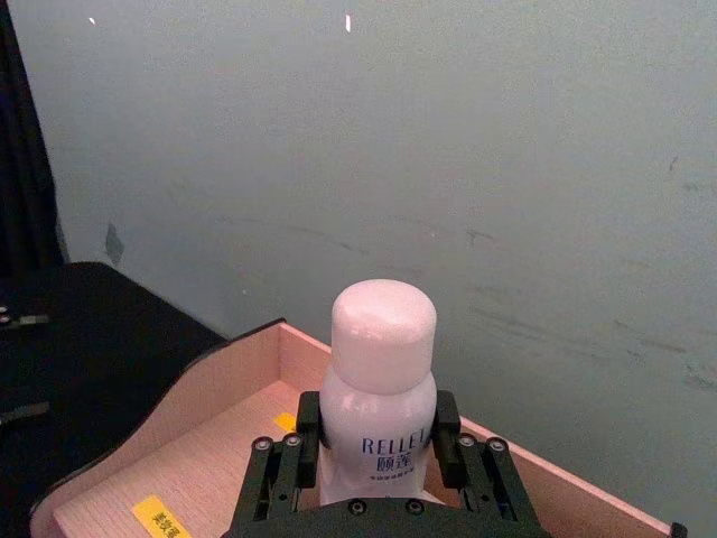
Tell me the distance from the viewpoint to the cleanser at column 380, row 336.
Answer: 13.3 centimetres
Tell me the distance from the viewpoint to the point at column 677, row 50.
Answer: 22.8 centimetres
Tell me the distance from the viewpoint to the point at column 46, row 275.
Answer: 70.8 centimetres
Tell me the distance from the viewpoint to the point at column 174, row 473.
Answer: 27.7 centimetres
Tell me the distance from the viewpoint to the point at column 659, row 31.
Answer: 23.1 centimetres
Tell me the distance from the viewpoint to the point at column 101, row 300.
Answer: 64.6 centimetres
